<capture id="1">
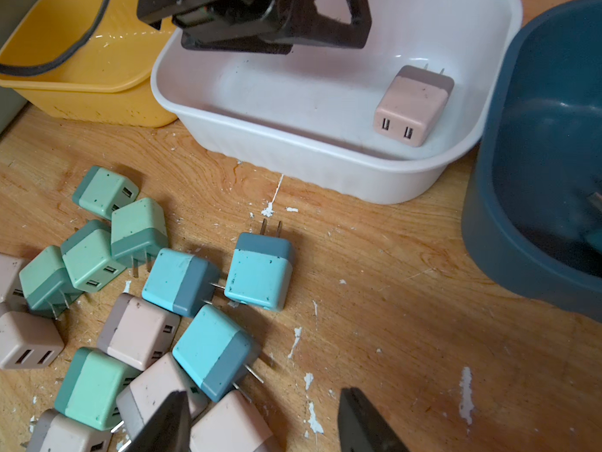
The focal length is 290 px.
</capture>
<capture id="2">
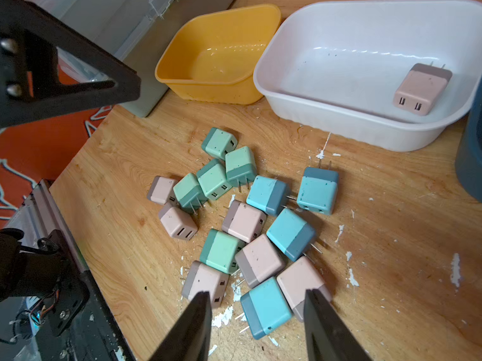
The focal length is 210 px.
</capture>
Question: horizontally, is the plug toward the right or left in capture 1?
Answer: right

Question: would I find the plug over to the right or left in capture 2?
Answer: right

